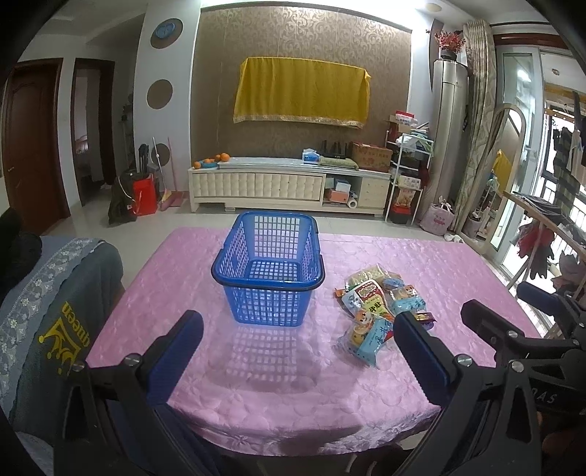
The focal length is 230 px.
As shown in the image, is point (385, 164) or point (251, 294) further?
point (385, 164)

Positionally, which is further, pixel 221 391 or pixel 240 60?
pixel 240 60

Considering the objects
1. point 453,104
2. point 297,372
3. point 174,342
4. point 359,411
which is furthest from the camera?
point 453,104

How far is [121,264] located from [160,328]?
482 mm

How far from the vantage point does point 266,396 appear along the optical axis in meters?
0.276

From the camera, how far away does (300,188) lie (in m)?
1.720

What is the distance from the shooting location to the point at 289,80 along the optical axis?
1461mm

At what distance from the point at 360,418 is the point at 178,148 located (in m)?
2.188

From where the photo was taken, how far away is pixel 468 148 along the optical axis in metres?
1.464

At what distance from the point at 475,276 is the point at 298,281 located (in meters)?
0.595

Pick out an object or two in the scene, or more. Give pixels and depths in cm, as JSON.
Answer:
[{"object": "white TV cabinet", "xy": [289, 183], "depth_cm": 169.3}, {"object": "empty blue plastic basket", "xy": [269, 267], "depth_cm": 54.6}, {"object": "pink tablecloth", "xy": [300, 388], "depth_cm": 29.3}]

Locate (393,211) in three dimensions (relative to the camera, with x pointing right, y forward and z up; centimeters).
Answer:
(84.1, 180.4, 30.1)

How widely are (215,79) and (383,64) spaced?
1.490m

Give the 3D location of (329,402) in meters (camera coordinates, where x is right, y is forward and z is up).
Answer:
(0.050, 0.275, -0.234)

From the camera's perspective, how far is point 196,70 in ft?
4.508

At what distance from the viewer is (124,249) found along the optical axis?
122.6 cm

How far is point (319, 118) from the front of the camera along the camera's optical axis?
1653 mm

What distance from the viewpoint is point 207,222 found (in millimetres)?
1600
